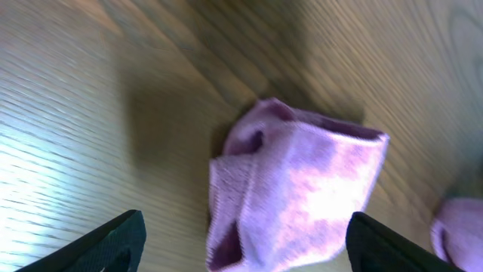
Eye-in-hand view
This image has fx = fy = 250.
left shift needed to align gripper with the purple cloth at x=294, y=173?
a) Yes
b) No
b
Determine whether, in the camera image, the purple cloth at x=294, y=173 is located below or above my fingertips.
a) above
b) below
a
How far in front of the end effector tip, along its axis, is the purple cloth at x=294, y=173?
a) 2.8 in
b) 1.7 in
a
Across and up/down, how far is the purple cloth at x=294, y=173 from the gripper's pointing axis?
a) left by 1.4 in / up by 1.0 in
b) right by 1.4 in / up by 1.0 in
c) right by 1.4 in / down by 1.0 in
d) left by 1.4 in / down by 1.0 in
c
